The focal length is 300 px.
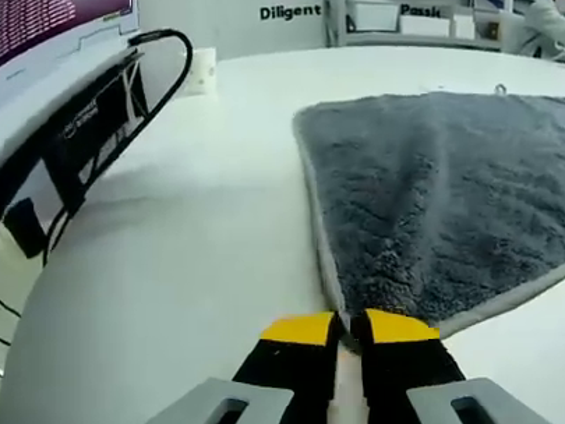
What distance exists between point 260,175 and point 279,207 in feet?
0.17

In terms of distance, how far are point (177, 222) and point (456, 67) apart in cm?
69.8

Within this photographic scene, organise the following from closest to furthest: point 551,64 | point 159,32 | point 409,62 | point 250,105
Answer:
point 159,32 < point 250,105 < point 409,62 < point 551,64

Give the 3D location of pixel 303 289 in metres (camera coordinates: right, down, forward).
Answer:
(0.010, 0.040, 0.150)

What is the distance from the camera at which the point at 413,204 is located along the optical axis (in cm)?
17.4

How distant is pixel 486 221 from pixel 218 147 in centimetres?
26.3

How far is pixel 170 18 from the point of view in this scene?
6.461 ft

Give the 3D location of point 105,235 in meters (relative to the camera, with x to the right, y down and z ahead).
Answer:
(-0.147, 0.022, 0.211)

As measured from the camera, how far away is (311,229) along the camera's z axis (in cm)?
18.6

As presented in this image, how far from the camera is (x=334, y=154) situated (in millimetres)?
246

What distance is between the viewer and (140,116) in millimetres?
2324

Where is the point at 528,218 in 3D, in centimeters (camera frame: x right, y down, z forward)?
(16.0, 0.9, 14.6)

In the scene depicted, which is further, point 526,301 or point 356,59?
point 356,59

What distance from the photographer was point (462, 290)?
121 mm

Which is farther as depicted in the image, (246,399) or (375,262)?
(375,262)

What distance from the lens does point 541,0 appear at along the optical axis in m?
0.78

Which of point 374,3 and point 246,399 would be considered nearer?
point 246,399

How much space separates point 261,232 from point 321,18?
263.1cm

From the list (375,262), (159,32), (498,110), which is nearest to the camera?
(375,262)

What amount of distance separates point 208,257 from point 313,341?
0.11m

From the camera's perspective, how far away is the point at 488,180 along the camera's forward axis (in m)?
0.18

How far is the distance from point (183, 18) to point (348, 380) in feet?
8.77

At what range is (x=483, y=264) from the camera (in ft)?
0.42
